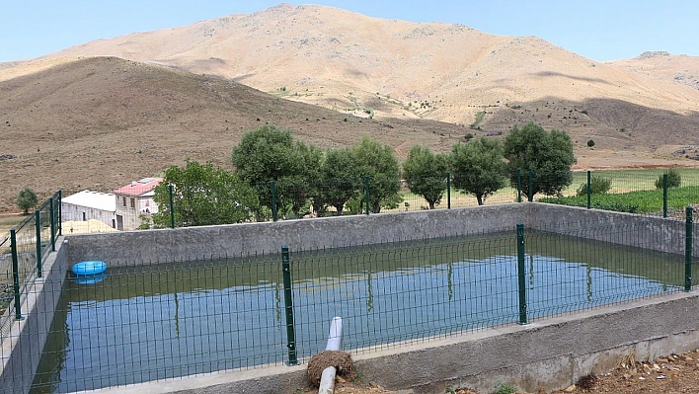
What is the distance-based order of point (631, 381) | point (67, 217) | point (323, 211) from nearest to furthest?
point (631, 381), point (323, 211), point (67, 217)

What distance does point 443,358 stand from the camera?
23.5ft

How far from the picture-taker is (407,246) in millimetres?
19234

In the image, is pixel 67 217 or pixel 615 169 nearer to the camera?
pixel 67 217

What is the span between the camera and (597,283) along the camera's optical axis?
13.7 meters

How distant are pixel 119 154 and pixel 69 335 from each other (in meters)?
43.5

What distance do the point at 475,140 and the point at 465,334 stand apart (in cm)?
2221

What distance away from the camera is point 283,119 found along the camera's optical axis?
6756cm

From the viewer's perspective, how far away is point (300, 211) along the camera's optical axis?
23.1 m

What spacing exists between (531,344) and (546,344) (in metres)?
0.23

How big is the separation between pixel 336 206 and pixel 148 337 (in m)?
13.9

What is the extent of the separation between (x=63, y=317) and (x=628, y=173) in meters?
34.2

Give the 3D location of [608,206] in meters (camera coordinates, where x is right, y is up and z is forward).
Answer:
(8.01, -0.31, 19.94)

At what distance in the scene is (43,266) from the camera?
12789 millimetres

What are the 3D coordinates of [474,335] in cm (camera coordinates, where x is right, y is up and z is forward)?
(146, -161, 754)

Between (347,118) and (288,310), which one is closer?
(288,310)

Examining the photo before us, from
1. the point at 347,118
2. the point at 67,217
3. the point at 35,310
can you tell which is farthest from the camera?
the point at 347,118

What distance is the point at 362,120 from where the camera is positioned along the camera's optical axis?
7319cm

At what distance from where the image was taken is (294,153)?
78.3 feet

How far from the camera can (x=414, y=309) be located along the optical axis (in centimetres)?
1129

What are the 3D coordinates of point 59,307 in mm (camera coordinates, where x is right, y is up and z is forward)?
(-5958, -2273, 13266)

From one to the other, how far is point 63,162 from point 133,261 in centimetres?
3736

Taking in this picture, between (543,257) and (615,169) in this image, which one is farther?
(615,169)
